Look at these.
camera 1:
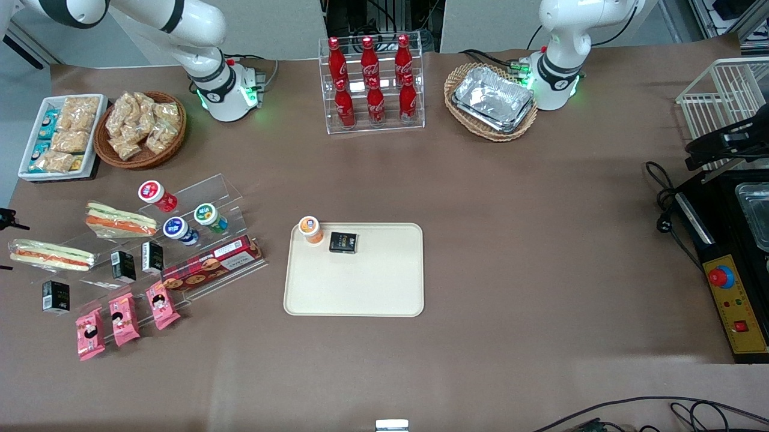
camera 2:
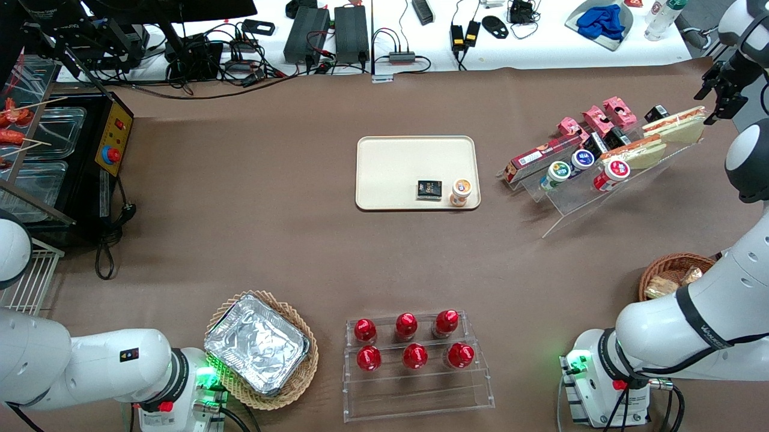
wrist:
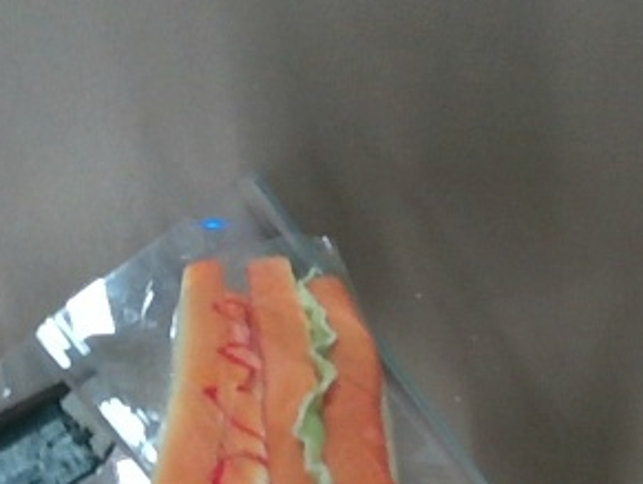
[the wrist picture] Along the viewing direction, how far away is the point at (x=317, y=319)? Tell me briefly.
Around 20.3 centimeters.
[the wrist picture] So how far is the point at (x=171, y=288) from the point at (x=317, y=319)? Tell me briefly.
Best guess: 20.0 centimeters.
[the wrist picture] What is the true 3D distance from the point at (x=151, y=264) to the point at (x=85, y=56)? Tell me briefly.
Around 9.6 centimeters.
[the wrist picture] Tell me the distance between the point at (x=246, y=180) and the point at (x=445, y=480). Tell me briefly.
Roughly 17.2 centimeters.
